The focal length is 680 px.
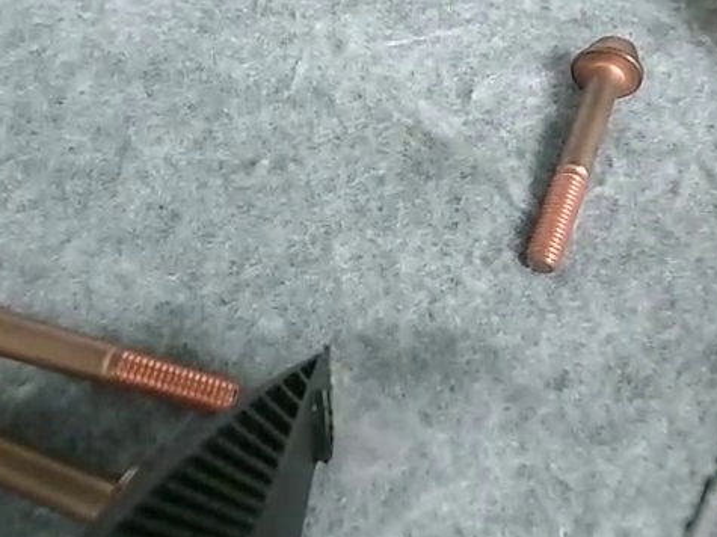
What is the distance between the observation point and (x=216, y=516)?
91mm

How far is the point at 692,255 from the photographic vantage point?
18.9 cm

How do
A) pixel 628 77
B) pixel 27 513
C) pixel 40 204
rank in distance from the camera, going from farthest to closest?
pixel 628 77 > pixel 40 204 > pixel 27 513

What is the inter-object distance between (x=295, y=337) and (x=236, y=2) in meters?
0.105

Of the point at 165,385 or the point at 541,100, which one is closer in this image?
the point at 165,385

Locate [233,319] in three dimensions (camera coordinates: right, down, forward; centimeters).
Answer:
(-3.0, 1.2, 16.6)

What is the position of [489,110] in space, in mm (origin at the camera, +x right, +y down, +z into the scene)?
(39, -47, 200)

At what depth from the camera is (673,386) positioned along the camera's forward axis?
173mm

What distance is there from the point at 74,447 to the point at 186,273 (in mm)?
46

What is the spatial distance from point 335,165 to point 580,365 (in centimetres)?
8.3

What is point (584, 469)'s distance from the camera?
16.2cm

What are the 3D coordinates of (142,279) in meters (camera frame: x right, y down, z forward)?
(-0.052, 0.003, 0.167)

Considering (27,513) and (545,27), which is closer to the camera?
(27,513)

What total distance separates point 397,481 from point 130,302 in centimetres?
7.6

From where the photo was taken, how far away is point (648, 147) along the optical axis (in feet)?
0.662

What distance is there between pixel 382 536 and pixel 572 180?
10.4 centimetres

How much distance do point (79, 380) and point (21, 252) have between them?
0.036m

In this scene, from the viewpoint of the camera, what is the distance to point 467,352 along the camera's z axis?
0.558 feet

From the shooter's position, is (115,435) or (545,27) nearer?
(115,435)

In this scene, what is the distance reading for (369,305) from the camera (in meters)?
0.172

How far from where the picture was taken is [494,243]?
183mm

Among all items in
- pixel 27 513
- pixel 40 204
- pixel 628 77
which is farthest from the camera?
pixel 628 77

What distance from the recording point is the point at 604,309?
0.179 metres
